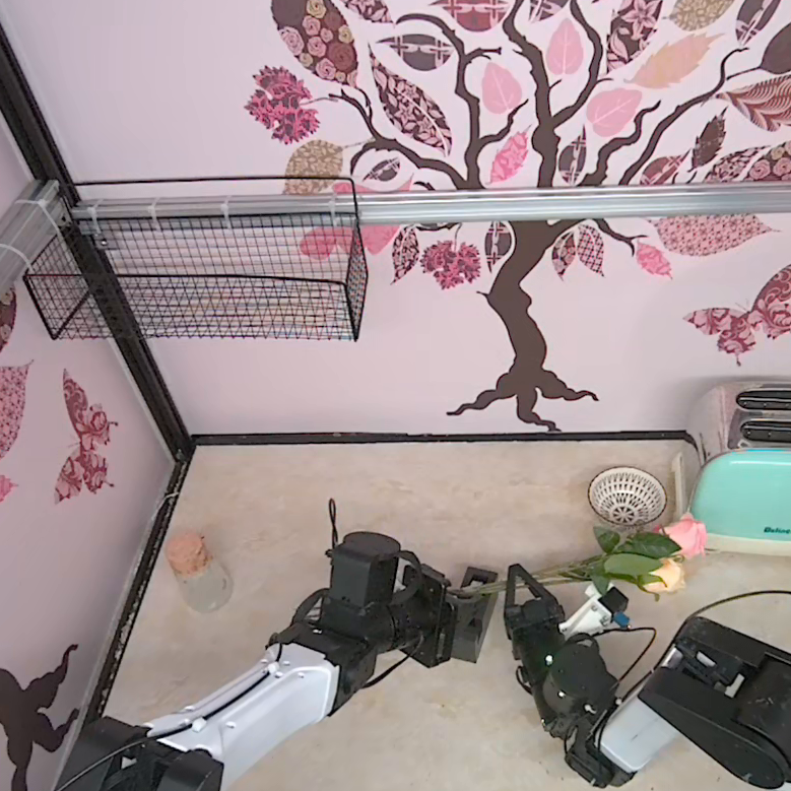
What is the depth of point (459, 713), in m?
0.922
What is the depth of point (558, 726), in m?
0.793
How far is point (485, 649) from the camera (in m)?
0.986
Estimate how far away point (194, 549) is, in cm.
95.3
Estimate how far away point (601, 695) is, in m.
0.735
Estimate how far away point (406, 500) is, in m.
1.148
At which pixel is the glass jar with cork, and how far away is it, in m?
(206, 583), 0.984 m
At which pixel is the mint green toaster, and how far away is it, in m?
(768, 487), 1.016 m
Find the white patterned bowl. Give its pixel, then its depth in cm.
(625, 493), 112.8 cm
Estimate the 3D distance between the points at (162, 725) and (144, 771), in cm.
3.0
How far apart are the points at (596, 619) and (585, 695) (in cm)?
15.3
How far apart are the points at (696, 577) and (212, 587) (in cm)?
67.5
